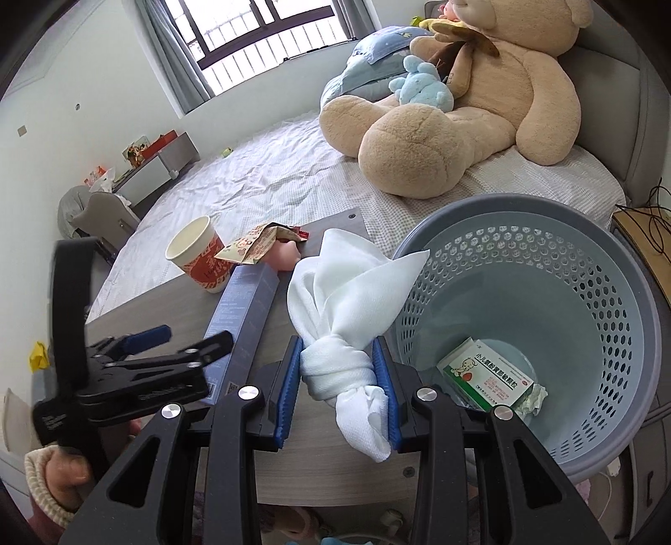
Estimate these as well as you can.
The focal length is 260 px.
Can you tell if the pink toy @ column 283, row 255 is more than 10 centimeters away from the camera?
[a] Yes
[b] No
[a] Yes
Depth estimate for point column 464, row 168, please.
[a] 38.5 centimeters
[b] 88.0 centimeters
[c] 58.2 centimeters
[a] 38.5 centimeters
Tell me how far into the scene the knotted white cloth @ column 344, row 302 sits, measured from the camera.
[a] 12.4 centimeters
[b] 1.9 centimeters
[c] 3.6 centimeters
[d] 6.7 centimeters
[a] 12.4 centimeters
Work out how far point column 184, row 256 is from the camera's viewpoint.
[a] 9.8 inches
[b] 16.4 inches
[a] 9.8 inches
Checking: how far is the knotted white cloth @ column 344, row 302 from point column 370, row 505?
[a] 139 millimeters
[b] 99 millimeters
[a] 139 millimeters
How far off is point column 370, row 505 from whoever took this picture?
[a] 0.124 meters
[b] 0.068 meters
[a] 0.124 meters
